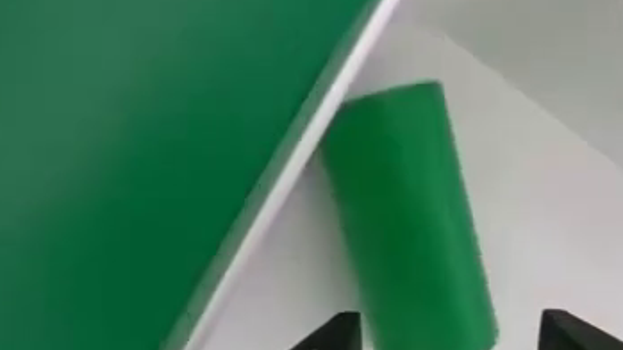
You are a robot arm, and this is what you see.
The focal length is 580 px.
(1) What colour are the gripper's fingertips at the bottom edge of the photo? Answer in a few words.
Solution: Black or very dark
(2) How do I reposition the tool tip sideways and up or down so it's aimed at the green cylinder block seen at 411,225, in metres?
Solution: To point right at the green cylinder block seen at 411,225, I need to shift 0.006 m to the left and 0.013 m up.
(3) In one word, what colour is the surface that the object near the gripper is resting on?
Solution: White
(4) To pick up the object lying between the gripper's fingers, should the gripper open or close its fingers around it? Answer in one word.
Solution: Close
